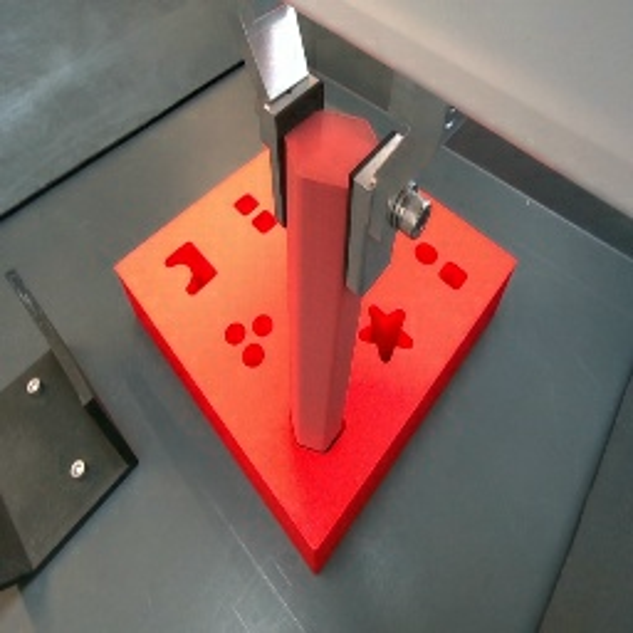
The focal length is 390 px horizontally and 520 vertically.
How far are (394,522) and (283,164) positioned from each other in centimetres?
20.2

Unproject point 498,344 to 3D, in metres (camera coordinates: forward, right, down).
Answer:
(0.326, 0.160, 0.018)

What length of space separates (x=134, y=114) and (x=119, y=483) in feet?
1.153

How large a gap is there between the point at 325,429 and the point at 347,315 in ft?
0.232

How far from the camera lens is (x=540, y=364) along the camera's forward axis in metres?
0.316

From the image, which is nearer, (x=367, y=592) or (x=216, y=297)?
(x=367, y=592)

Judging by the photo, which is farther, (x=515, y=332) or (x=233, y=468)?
(x=515, y=332)

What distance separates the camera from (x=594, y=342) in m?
0.325

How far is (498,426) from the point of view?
11.49 inches

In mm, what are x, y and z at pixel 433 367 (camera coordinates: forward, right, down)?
(261, 84, 26)

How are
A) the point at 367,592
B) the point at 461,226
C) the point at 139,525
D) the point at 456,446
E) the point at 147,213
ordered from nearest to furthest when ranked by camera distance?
the point at 367,592 → the point at 139,525 → the point at 456,446 → the point at 461,226 → the point at 147,213

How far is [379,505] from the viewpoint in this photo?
0.873 feet

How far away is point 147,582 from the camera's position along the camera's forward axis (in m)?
0.246

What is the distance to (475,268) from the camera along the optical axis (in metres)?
0.301

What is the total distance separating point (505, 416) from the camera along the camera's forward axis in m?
0.295

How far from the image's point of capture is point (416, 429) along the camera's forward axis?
28.8 cm

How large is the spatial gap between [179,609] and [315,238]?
20.6 centimetres

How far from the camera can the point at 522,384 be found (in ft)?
1.011

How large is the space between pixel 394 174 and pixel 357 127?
2.7 cm

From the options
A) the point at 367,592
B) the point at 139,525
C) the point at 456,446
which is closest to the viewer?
the point at 367,592

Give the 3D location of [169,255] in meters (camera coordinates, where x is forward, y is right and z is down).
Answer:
(0.313, -0.114, -0.037)

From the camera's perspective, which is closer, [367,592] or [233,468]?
[367,592]

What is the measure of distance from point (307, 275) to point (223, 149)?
0.357 meters
